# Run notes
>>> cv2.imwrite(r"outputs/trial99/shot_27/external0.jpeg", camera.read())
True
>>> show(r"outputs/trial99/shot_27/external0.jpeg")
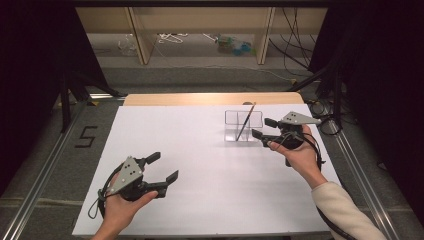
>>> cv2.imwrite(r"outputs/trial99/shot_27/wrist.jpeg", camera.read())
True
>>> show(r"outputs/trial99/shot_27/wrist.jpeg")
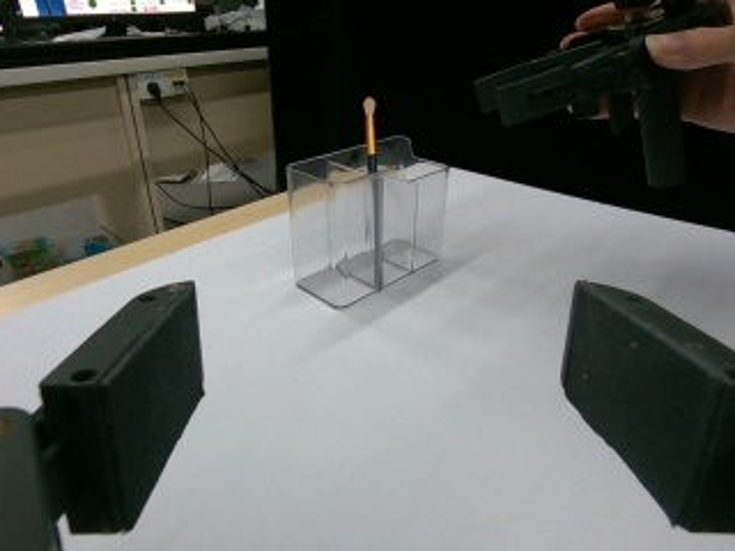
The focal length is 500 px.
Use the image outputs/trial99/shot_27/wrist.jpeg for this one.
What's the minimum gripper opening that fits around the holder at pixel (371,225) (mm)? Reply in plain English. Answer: The physical width of the holder at pixel (371,225) comes out to 142 millimeters.
